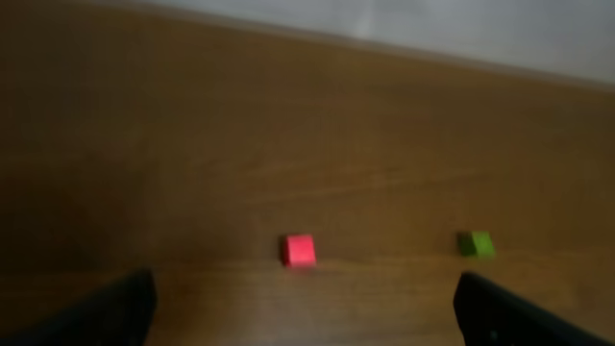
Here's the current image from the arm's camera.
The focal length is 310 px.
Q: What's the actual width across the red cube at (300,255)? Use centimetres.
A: 3.1 centimetres
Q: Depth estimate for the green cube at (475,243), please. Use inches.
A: 14.9 inches
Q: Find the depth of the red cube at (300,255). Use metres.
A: 0.328 metres
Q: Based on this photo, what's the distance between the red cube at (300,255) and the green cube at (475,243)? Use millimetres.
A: 220 millimetres
